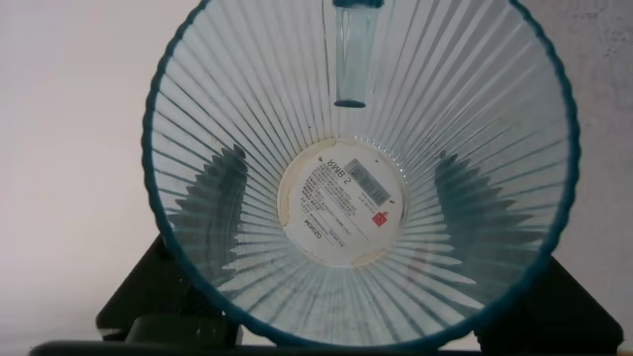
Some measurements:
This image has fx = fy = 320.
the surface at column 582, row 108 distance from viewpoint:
35.9 cm
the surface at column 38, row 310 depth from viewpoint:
32.9 cm
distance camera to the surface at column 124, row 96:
33.9 cm
